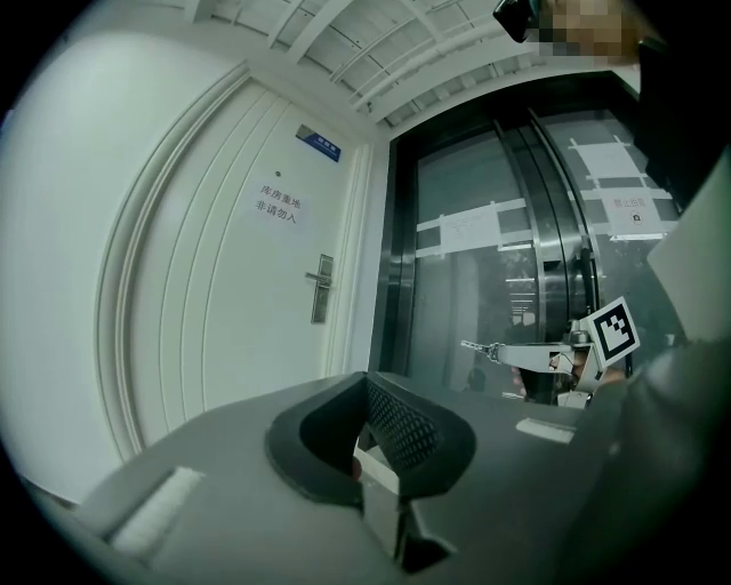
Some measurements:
Give the depth of pixel (364, 229) relative to the camera. No need to be exact.
985 mm

is pixel (465, 197) closer than 400 mm to the camera
Yes or no?
No

pixel (378, 424) or pixel (411, 230) nearer to camera
Pixel (378, 424)

Find the distance between pixel (516, 321) and the camera. No need to be exact.
599 mm

depth from camera for pixel (208, 320)
No need to be exact.
491 mm

What depth does the camera see pixel (371, 250) at? No need to be exact.
1020 mm

Taking depth into account, what's the distance between pixel (371, 250) and pixel (411, 230)? No need to be exact.
321 mm

Pixel (516, 321) to pixel (465, 197), how far? No need to be exact.
740 mm

